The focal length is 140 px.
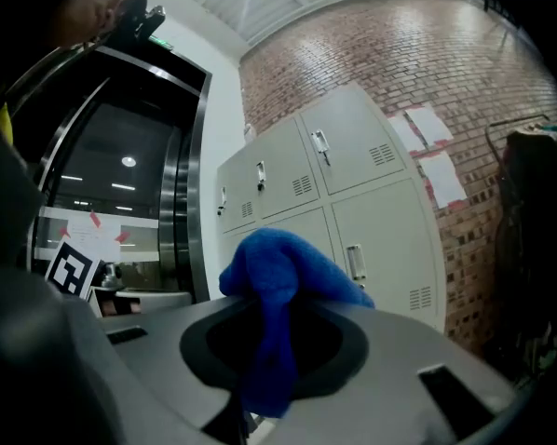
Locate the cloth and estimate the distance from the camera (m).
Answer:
(276, 274), 0.084 m

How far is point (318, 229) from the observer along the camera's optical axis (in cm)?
45.3

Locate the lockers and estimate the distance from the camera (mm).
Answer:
(349, 200), 402 mm

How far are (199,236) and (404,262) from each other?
0.832 meters

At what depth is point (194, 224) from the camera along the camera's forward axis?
0.656m

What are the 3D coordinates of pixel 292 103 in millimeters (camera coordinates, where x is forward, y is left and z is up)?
(1053, -125, 1079)

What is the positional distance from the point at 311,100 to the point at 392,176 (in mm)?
1081

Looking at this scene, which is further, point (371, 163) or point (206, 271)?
point (206, 271)

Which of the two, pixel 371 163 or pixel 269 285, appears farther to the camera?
pixel 371 163

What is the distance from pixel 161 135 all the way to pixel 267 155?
0.905 metres

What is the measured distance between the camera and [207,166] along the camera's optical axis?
0.830 m

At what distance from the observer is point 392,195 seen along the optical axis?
0.332m

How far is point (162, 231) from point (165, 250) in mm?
116

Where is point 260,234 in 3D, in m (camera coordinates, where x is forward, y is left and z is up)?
(0.092, 0.012, -0.008)

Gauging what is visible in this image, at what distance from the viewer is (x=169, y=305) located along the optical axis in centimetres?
13.5

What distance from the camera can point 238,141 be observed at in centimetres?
121.4

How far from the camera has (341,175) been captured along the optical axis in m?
0.421

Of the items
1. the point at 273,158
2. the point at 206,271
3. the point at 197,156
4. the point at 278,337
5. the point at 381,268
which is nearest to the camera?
the point at 278,337

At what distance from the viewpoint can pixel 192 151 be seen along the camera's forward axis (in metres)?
0.739
